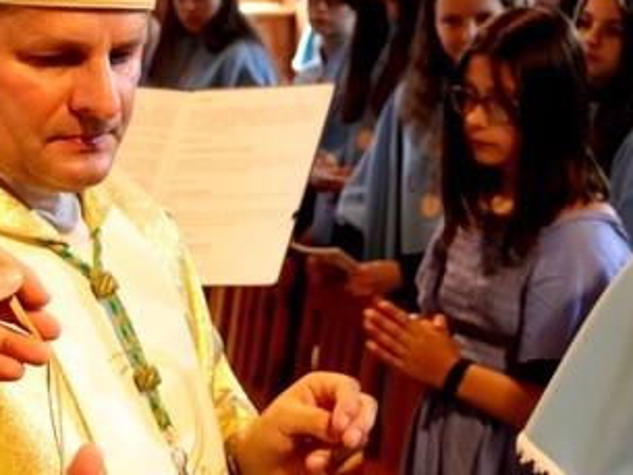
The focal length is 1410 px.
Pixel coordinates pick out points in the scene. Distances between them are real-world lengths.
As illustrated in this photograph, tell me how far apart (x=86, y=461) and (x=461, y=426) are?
1.67 meters

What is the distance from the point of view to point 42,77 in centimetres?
153

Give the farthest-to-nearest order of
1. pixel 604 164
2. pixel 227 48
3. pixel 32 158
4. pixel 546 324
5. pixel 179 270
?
pixel 227 48, pixel 604 164, pixel 546 324, pixel 179 270, pixel 32 158

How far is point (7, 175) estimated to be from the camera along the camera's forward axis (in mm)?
1622

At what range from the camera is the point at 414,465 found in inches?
124

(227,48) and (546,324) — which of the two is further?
(227,48)

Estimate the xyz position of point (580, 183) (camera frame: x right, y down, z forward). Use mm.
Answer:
(565, -116, 2981)

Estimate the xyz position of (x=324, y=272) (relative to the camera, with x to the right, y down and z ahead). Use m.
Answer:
(0.03, 0.12, 4.82)

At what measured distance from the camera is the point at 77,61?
1.56m

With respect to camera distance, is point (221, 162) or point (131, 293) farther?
point (221, 162)

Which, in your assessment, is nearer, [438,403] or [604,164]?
[438,403]

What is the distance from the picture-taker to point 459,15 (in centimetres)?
431

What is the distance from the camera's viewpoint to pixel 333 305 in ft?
16.0

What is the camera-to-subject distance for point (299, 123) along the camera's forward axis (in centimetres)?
310

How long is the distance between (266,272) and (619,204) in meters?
1.44

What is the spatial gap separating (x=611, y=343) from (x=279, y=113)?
1397 mm

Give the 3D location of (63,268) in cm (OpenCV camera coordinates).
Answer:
(-30, 4, 172)

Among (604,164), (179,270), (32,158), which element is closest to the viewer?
(32,158)

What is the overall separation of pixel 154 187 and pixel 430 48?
1.64 m

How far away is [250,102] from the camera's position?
321 cm

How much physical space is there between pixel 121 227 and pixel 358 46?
3.88m

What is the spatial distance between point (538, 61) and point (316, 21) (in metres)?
3.75

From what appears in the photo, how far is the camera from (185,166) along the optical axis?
123 inches
